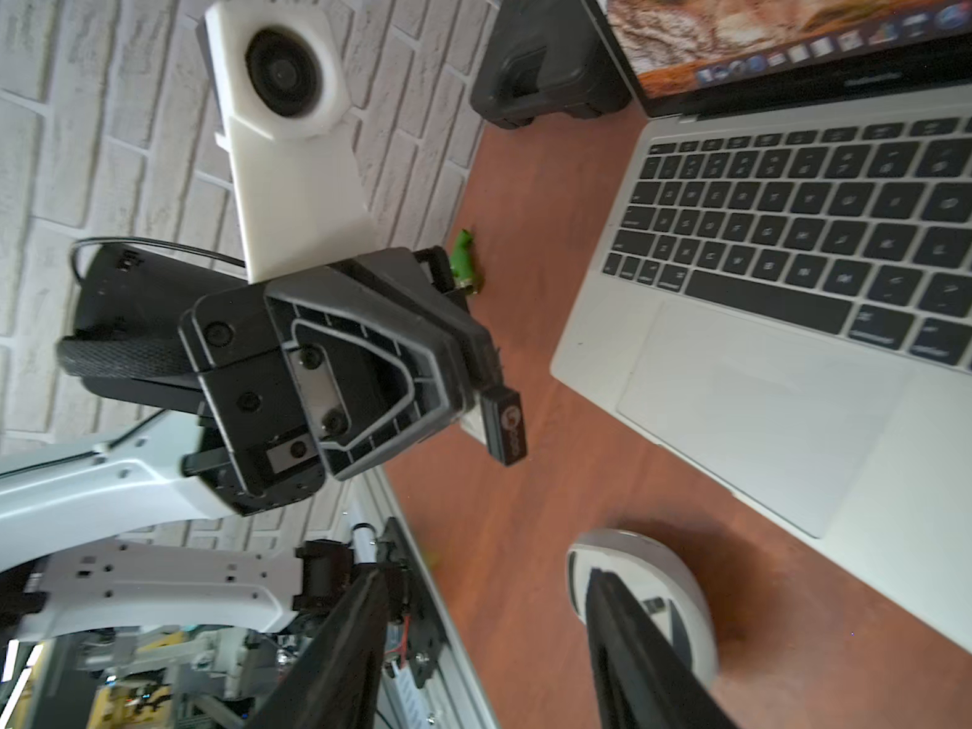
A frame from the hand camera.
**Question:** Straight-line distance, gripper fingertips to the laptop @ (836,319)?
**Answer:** 21.9 cm

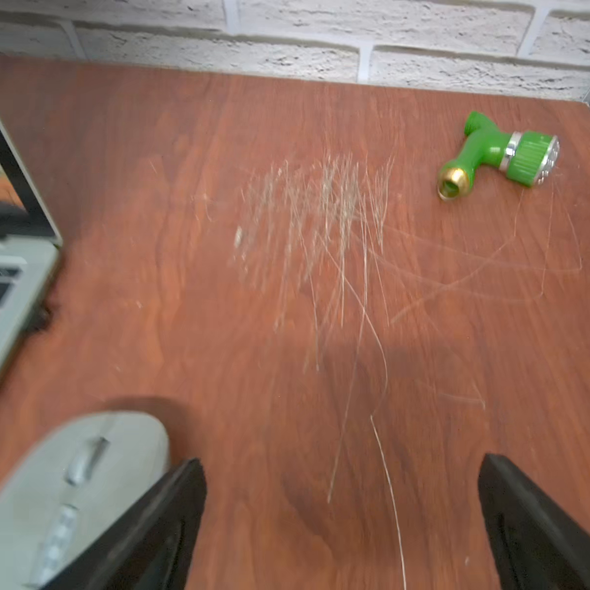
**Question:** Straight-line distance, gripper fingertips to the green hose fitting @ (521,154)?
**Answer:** 27.3 cm

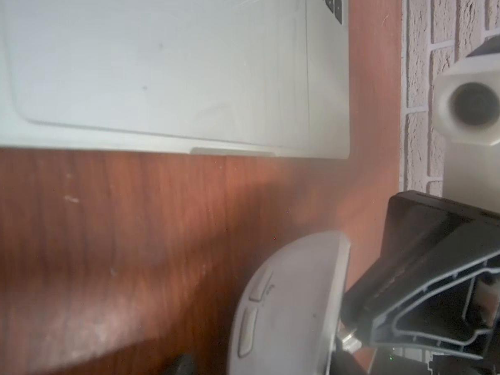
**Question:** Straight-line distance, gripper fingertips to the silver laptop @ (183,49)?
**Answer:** 9.9 cm

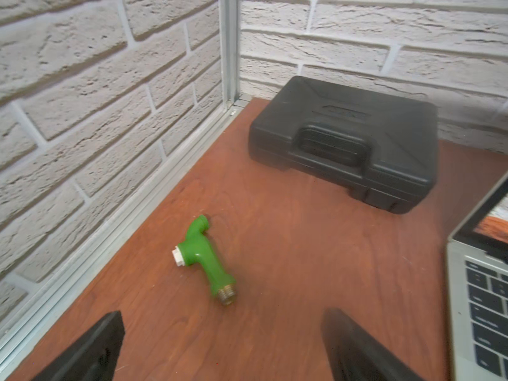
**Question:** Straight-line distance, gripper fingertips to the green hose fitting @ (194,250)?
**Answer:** 16.3 cm

